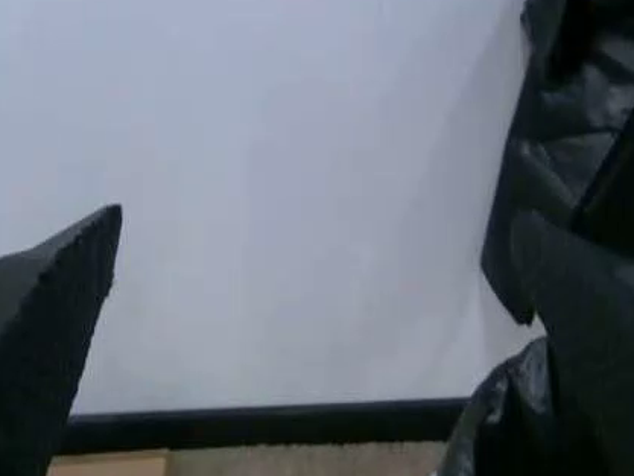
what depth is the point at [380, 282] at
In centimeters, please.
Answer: 53cm.
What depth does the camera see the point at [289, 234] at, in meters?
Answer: 0.51m.
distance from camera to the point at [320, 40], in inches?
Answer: 18in.
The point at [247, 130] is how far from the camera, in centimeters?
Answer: 48cm.
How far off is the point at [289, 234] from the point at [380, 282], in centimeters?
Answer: 10cm.
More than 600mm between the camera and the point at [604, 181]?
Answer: No.
